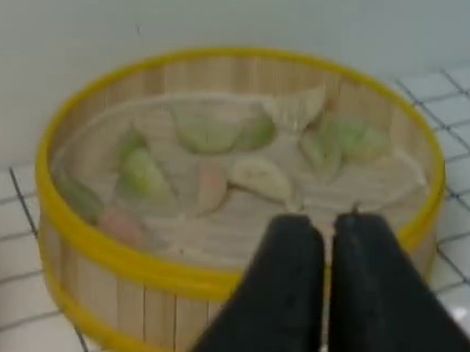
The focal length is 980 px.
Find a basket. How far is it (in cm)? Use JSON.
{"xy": [123, 307], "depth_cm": 54.4}
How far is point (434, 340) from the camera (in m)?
0.085
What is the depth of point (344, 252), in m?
0.104
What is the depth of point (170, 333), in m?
0.538
